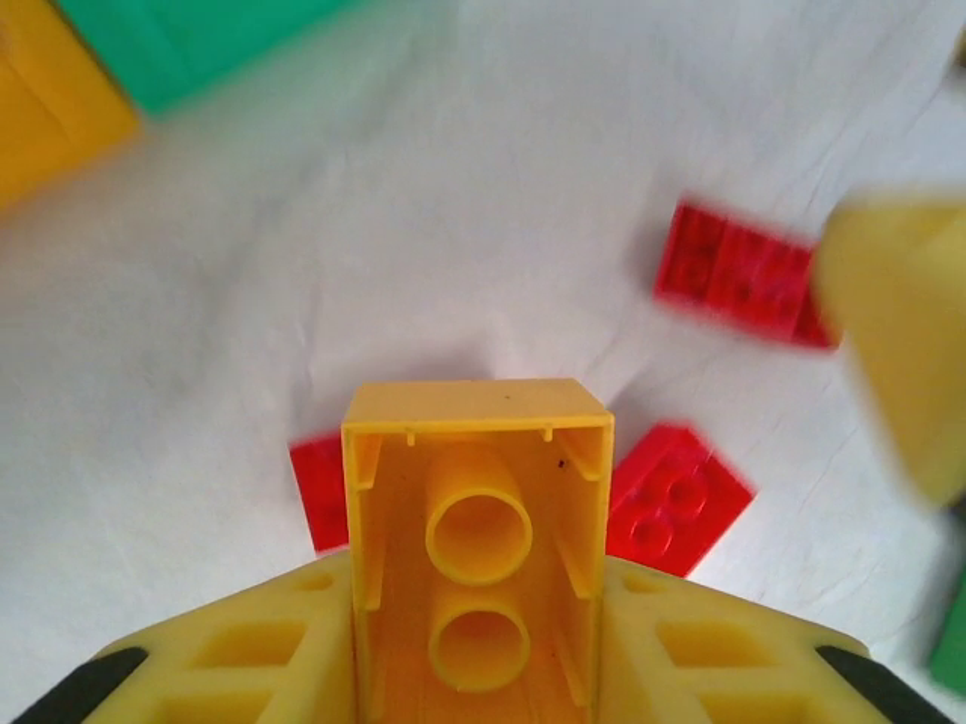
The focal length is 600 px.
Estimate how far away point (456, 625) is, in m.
0.089
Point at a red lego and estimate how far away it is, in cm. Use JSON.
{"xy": [740, 272], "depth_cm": 18.3}
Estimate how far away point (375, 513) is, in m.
0.081
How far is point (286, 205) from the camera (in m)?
0.185
